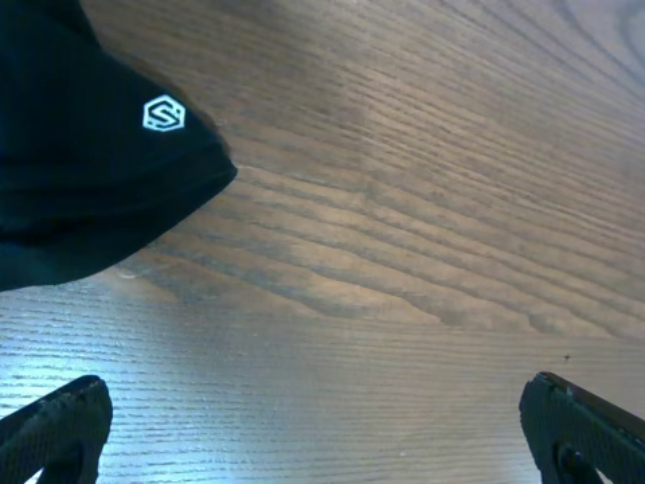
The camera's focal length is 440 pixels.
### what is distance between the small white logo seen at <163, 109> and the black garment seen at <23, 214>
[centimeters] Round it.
7

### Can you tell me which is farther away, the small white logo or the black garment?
small white logo

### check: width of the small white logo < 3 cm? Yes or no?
Yes.

